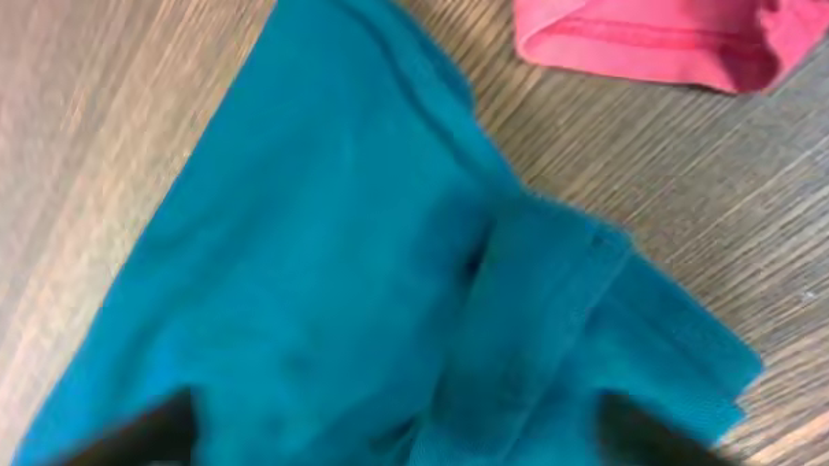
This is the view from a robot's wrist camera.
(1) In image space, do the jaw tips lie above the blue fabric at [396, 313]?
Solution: no
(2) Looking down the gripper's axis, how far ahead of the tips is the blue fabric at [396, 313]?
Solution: 61 mm
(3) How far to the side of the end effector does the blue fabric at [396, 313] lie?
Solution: 3 mm left
